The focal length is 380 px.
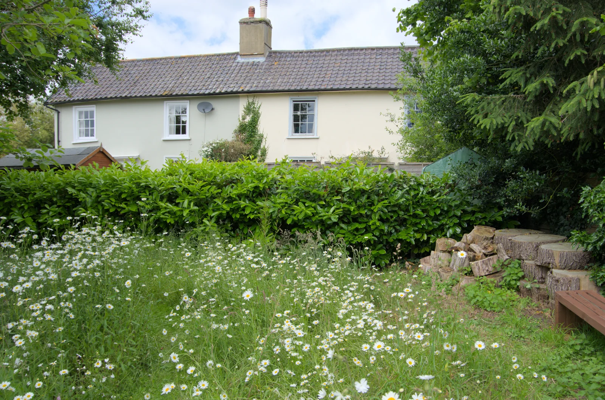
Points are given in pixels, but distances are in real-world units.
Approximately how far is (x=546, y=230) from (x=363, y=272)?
2.62 m

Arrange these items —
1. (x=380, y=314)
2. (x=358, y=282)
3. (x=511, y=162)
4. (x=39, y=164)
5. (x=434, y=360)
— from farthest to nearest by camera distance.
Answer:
(x=39, y=164) > (x=511, y=162) > (x=358, y=282) > (x=380, y=314) > (x=434, y=360)

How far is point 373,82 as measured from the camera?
48.1 feet

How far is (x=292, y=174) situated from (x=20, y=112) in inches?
290

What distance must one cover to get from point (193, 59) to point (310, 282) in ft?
54.5

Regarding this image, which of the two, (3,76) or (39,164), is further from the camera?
(39,164)

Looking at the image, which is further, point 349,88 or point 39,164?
point 349,88

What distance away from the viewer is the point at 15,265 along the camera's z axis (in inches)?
140

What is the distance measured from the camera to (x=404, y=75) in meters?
10.8

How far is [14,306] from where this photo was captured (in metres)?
2.82

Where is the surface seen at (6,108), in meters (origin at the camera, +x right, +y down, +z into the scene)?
(-6.44, -1.99, 8.19)

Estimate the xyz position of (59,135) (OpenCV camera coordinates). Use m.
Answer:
(-11.17, -2.98, 17.30)

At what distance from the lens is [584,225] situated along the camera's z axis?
434cm

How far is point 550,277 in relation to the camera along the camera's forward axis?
3.74 meters

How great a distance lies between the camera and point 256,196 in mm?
5621

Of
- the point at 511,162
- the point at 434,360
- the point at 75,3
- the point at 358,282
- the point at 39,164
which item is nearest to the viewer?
the point at 434,360

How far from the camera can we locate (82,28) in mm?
5672

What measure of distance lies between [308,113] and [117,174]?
10.4 m

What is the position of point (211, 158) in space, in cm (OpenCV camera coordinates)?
(-358, -166, 1484)

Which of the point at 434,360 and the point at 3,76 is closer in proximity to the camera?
the point at 434,360

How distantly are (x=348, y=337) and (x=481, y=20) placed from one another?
428 cm

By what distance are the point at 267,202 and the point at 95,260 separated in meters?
2.45

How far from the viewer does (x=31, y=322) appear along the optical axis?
2.57 metres
